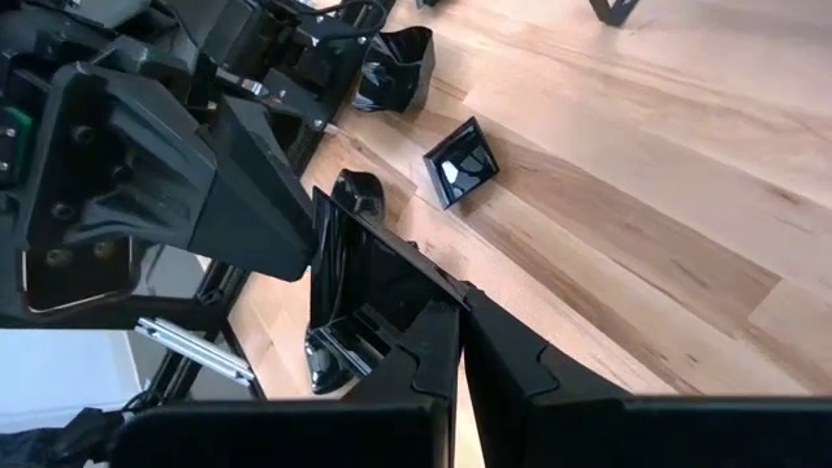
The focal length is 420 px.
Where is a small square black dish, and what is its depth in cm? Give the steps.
Pixel: (460, 161)
Edge pixels: (432, 181), (486, 144)
Apparent size = √((486 − 432)² + (181 − 144)²) = 65 px
True size ≈ 6.0 cm
Depth = focal length × true size ÷ apparent size = 420 × 6.0 ÷ 65 = 38.8 cm
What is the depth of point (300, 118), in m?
0.531
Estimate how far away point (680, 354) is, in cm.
25.8
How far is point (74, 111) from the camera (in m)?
0.113
